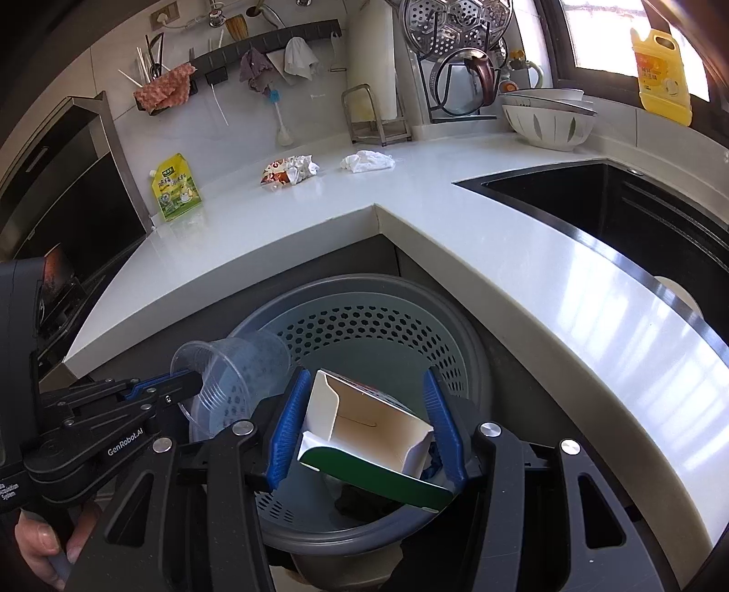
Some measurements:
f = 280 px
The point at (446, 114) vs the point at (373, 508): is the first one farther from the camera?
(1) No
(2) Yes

2

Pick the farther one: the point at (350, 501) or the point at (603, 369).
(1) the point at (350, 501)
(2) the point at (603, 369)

1

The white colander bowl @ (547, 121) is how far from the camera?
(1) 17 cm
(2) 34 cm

2

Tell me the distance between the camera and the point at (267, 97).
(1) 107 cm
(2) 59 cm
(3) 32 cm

2

